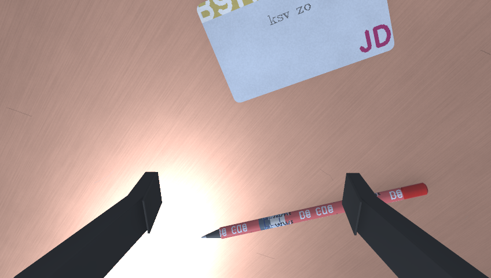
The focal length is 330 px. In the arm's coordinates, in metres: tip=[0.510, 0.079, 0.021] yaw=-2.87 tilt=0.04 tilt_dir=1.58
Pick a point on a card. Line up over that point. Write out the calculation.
Card: pixel (291, 39)
Where the gripper would land: (252, 135)
Gap right in the image ≈ 0.018 m
Gap up in the image ≈ 0.055 m
Image right, in the arm's axes = (cos(yaw), sin(yaw)) = (cos(-2.87), sin(-2.87)) = (-0.963, -0.268)
Image up, in the arm's axes = (-sin(yaw), cos(yaw)) = (0.268, -0.963)
Move = gap right × image right + gap up × image up = 0.018 × (-0.963, -0.268) + 0.055 × (0.268, -0.963) = (-0.003, -0.058) m
Goal = tip + move = (0.510, 0.079) + (-0.003, -0.058) = (0.507, 0.021) m
Length of the move = √((-0.003)² + (-0.058)²) = 0.058 m
Already lined up (within 0.02 m)? 0.058 ≥ 0.02, so no
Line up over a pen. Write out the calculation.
Pen: pixel (312, 213)
Where the gripper would land: (252, 135)
Gap right in the image ≈ 0.038 m
Gap up in the image ≈ -0.051 m
Image right, in the arm's axes = (cos(yaw), sin(yaw)) = (cos(-2.87), sin(-2.87)) = (-0.963, -0.268)
Image up, in the arm's axes = (-sin(yaw), cos(yaw)) = (0.268, -0.963)
Move = gap right × image right + gap up × image up = 0.038 × (-0.963, -0.268) + (-0.051) × (0.268, -0.963) = (-0.050, 0.039) m
Goal = tip + move = (0.510, 0.079) + (-0.050, 0.039) = (0.460, 0.118) m
Length of the move = √((-0.050)² + 0.039²) = 0.063 m
Already lined up (within 0.02 m)? 0.063 ≥ 0.02, so no
